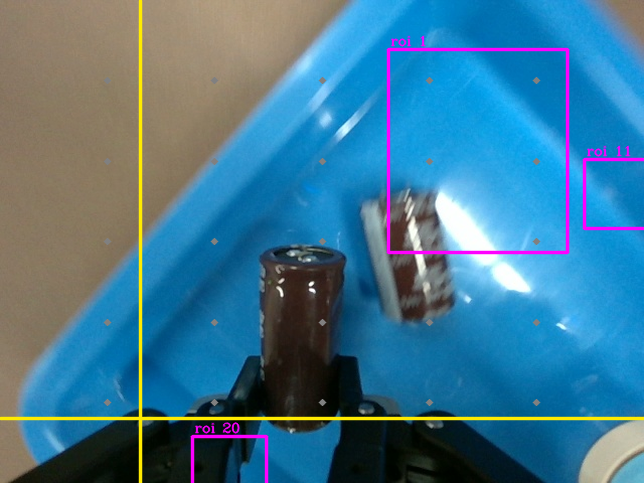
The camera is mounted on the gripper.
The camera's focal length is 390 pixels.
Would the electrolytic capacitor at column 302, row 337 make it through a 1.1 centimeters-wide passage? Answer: No
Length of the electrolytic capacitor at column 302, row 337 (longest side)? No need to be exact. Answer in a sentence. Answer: Measured end to end, the electrolytic capacitor at column 302, row 337 is approximately 6 centimeters.
